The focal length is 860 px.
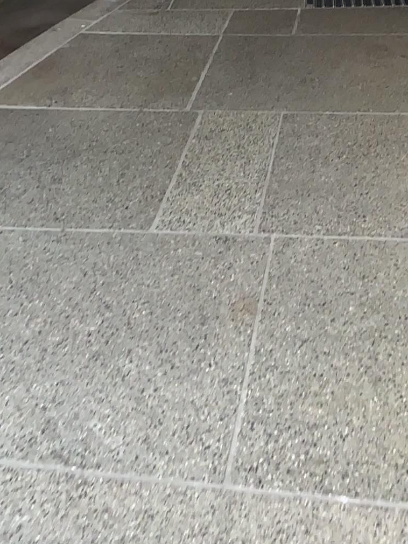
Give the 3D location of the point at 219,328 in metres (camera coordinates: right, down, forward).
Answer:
(0.03, 0.11, 1.66)

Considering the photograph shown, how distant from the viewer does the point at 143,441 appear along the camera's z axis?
56.3 inches

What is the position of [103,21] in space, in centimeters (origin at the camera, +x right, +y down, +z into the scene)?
(-39, -96, 329)

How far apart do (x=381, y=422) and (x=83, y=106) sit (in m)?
1.56

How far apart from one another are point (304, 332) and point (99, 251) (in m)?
0.54

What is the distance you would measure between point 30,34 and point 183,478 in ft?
7.18

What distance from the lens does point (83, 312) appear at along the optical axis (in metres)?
1.74

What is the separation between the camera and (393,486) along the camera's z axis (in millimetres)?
1307

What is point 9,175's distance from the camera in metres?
2.26

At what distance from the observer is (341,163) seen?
2193 millimetres

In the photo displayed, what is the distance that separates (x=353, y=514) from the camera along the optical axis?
4.16 ft

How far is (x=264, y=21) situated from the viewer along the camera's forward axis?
3.18m

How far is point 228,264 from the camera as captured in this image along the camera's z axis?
1.84 metres

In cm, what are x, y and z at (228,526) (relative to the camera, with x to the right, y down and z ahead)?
(4, 37, 127)

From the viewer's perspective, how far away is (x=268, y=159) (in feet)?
7.34
